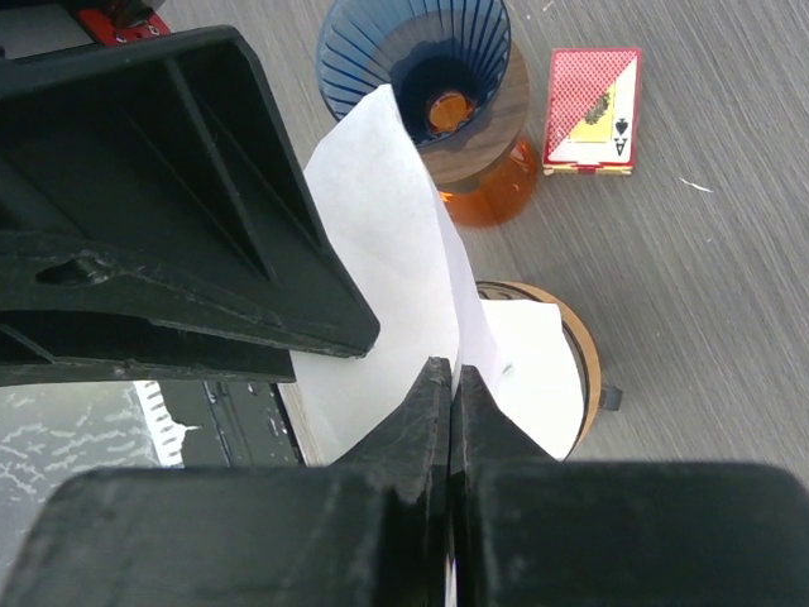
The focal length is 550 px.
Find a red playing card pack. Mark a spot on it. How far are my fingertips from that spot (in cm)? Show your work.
Where the fingertips would meet: at (452, 376), depth ~ 14.9 cm
Red playing card pack: at (594, 81), depth ~ 40.6 cm
Forward = object depth - fingertip depth = 40.6 - 14.9 = 25.7 cm
Right of the fingertips ~ 10.1 cm
Down from the fingertips ~ -18.9 cm
Distance = sqrt(forward**2 + right**2 + down**2) = sqrt(25.7**2 + 10.1**2 + (-18.9)**2) = 33.5 cm
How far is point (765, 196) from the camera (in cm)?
39.5
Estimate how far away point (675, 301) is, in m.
0.405
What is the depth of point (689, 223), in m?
0.406
